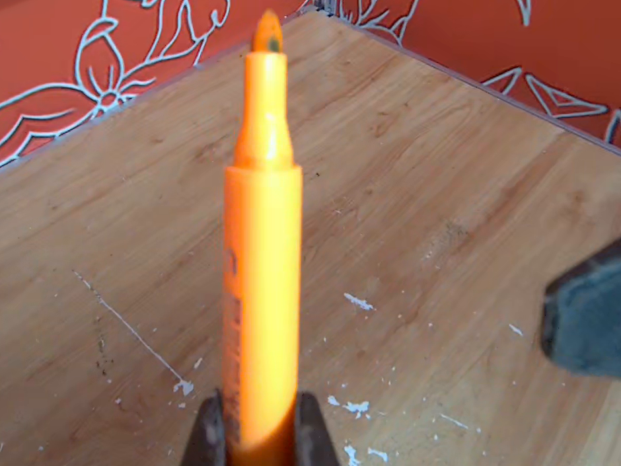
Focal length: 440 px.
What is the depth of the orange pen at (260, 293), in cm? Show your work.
Actual size ≈ 1.4 cm
Endpoints: (224, 293), (298, 295)
Size in the image = √((298 − 224)² + (295 − 293)²) = 74 px
Depth = focal length × actual size ÷ size in the image = 440 × 1.4 ÷ 74 = 8.3 cm
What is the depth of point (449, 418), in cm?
35.7
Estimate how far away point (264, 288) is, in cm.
8.0
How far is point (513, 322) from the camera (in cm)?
40.6
